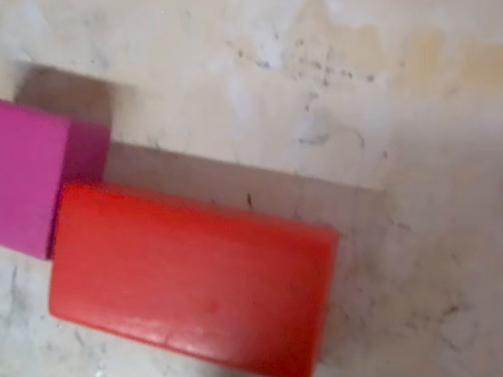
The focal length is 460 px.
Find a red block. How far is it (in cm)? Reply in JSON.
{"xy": [190, 277], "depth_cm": 9.6}
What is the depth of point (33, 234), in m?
0.105
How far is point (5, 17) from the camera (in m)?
0.121
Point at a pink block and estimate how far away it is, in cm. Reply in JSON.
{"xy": [20, 151], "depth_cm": 10.4}
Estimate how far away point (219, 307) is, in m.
0.095
